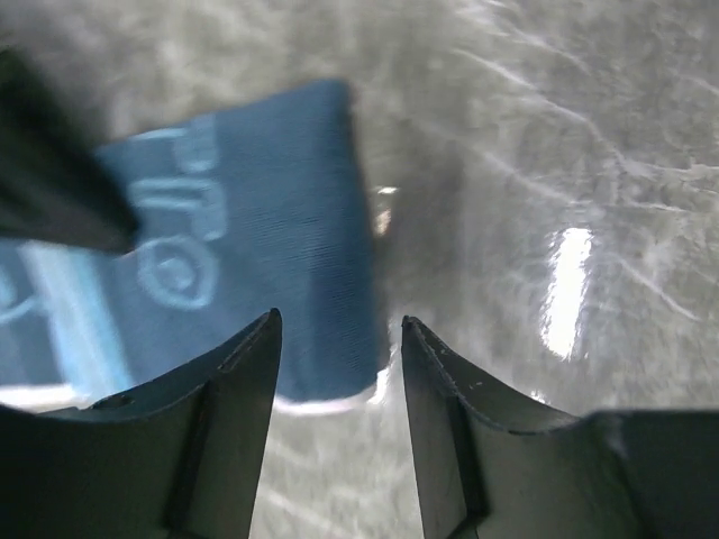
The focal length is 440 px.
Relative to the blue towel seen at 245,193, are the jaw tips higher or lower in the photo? lower
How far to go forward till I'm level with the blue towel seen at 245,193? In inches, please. 2.5 inches
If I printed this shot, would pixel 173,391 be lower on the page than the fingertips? yes
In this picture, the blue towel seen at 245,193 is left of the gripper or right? left
